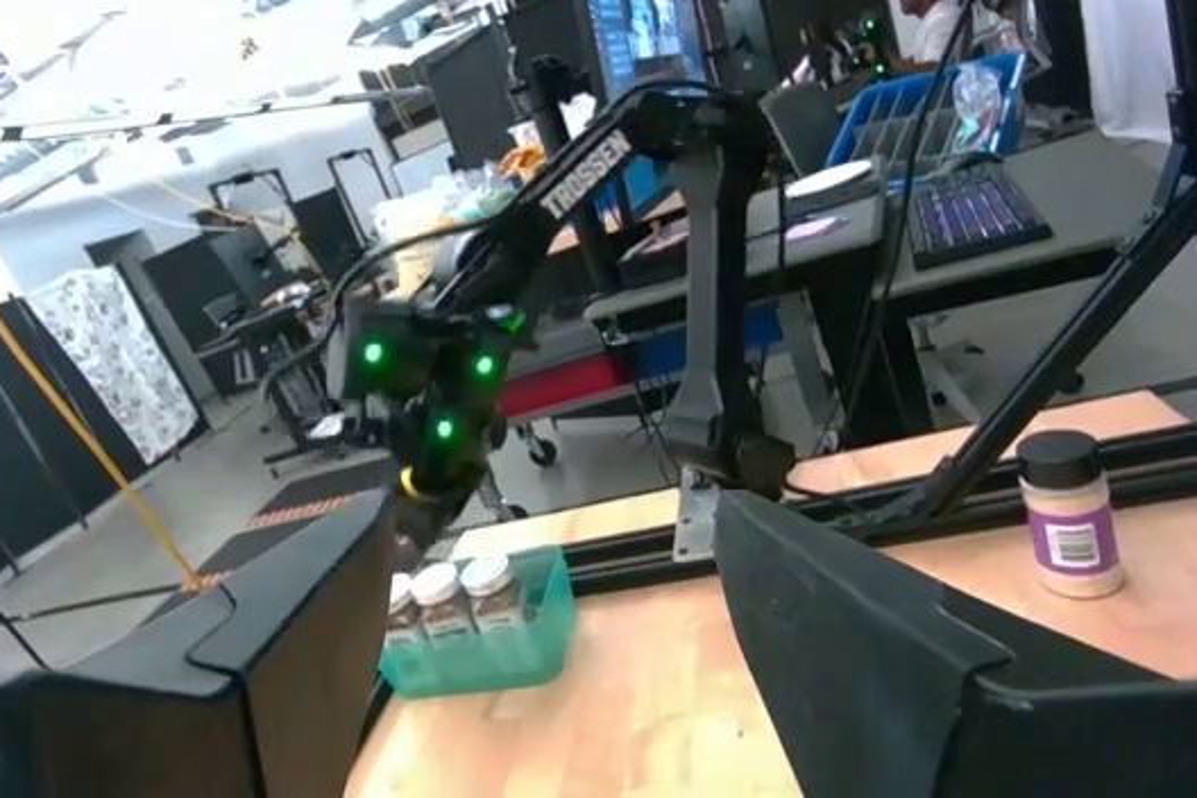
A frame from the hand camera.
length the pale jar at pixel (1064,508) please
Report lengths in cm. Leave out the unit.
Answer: 11.8
